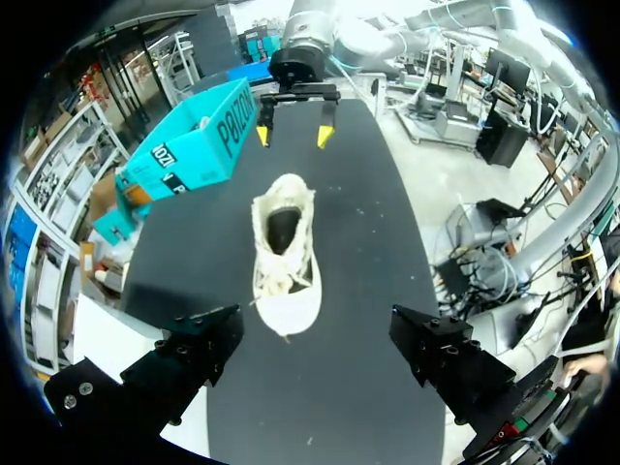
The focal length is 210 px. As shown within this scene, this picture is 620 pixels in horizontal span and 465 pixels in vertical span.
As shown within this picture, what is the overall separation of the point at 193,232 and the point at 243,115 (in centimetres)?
39.2

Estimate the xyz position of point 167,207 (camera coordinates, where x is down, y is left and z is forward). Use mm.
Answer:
(-83, 404, 445)

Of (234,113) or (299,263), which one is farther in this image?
(234,113)

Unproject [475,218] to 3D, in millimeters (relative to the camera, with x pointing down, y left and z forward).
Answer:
(-101, -801, 802)

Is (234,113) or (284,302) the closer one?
(284,302)

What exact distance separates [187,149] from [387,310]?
494 mm

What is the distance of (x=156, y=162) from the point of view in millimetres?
355

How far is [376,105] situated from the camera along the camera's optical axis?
3.909 ft

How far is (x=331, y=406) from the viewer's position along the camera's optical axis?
0.214 m

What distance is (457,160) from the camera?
146.8cm

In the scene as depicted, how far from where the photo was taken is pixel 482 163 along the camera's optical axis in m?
1.445

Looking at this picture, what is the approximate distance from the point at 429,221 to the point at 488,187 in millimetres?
871

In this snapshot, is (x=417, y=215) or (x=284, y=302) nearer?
(x=284, y=302)

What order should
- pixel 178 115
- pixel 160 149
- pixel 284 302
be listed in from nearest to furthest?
pixel 284 302 < pixel 160 149 < pixel 178 115

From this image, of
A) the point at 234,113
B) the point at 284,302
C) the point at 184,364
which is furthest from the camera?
the point at 234,113

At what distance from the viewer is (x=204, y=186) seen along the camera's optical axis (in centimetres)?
45.9

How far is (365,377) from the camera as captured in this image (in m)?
0.232

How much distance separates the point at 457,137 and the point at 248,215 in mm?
2049

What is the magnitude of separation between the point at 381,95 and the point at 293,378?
1540 millimetres

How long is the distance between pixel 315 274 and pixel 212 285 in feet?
0.643

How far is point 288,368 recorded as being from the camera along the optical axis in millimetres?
249

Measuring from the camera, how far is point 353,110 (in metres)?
0.579

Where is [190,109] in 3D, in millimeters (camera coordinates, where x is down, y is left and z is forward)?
(-506, 495, 574)
